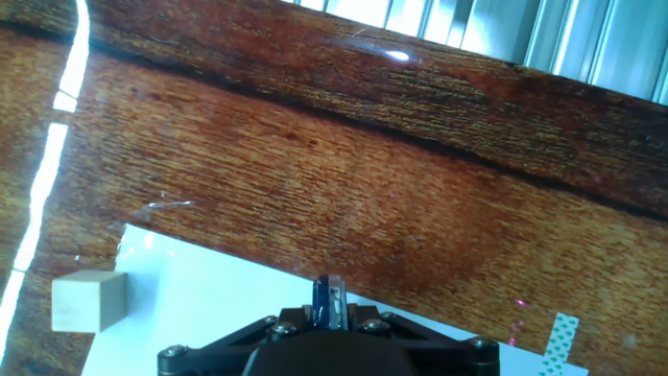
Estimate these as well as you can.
Q1. What is the direct line distance between the spot at (476, 153) and the spot at (513, 225)? (in cm)
A1. 4.8

Q2. Is the spot at (54, 170) nearer than 10 centimetres to the camera or not? Yes or no?
A2. No.

Q3. How far is the spot at (47, 67) to the spot at (48, 20)? (in cm)
A3. 3.0

Q4. So how far away from us is the spot at (476, 153) in this picture? (in cm)
A4. 28.4

Q5. From this vantage point, how far off is the spot at (48, 20)? (in cm)
A5. 30.4

Q6. Quick one: depth of the spot at (47, 67)? (in cm)
A6. 30.5

Q7. Estimate the distance that separates the spot at (54, 170) and the spot at (394, 222). (in cm)
A7. 22.0

Q8. Give me the range from the camera to the spot at (328, 97). (in cm)
A8. 29.1

